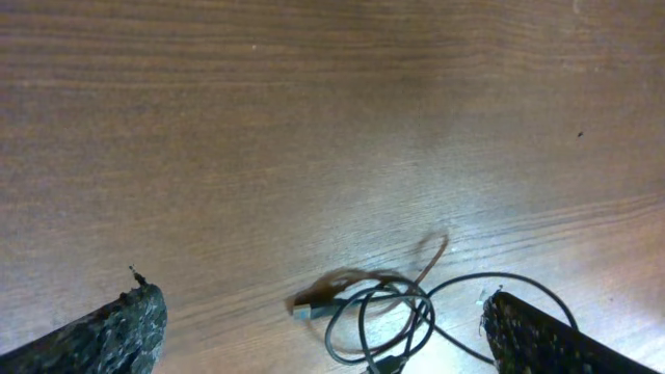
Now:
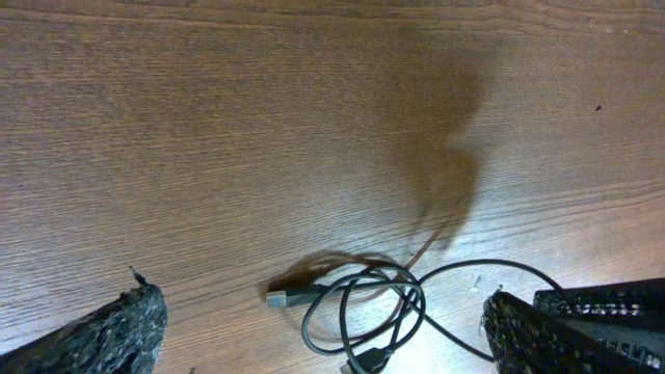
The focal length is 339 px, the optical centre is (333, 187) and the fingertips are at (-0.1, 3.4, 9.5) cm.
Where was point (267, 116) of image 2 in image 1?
[293, 154]
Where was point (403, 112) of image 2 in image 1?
[407, 146]
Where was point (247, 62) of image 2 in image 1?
[277, 112]
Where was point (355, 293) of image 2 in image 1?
[371, 306]
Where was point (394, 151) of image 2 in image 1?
[400, 179]
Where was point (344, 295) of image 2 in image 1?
[361, 308]
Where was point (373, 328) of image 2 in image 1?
[388, 340]
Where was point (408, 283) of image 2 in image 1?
[418, 295]
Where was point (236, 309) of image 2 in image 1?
[267, 322]
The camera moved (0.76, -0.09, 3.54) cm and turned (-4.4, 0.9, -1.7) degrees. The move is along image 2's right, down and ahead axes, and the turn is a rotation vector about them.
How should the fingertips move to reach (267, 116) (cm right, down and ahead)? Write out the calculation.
Same point in image 1: (293, 154)
Lens distortion: small
Without the rotation = (293, 154) rotated by (4.4, -0.9, 1.7) degrees = (289, 126)
Shift in x = 289 - 267 = 22 px
Pixels from centre = 289 - 333 = -44 px
Depth = (focal length * move right - pixels from centre * move ahead) / shift = (339 * 0.76 - (-44) * 3.54) / 22 = (257.64 - (-155.76)) / 22 = 413.4 / 22 = 18.8 cm
Right of the camera = (x - centre x) * depth / focal length = (267 - 333) * 18.8 / 339 = -3.7 cm
Down from the camera = (y - centre y) * depth / focal length = (116 - 187) * 18.8 / 339 = -3.9 cm
From the fingertips = (right, down, depth) - fingertips = (-3.7, -3.9, 18.8) - (-0.1, 3.4, 9.5) = (-3.6, -7.3, 9.3) cm
Would the fingertips close on that exact spot? no
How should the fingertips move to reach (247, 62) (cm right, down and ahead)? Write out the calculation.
Same point in image 1: (277, 112)
Lens distortion: small
Without the rotation = (277, 112) rotated by (4.4, -0.9, 1.7) degrees = (273, 82)
Shift in x = 273 - 247 = 26 px
Pixels from centre = 273 - 333 = -60 px
Depth = (focal length * move right - pixels from centre * move ahead) / shift = (339 * 0.76 - (-60) * 3.54) / 26 = (257.64 - (-212.4)) / 26 = 470.04 / 26 = 18.1 cm
Right of the camera = (x - centre x) * depth / focal length = (247 - 333) * 18.1 / 339 = -4.6 cm
Down from the camera = (y - centre y) * depth / focal length = (62 - 187) * 18.1 / 339 = -6.7 cm
From the fingertips = (right, down, depth) - fingertips = (-4.6, -6.7, 18.1) - (-0.1, 3.4, 9.5) = (-4.5, -10.1, 8.6) cm
Would the fingertips close on that exact spot? no
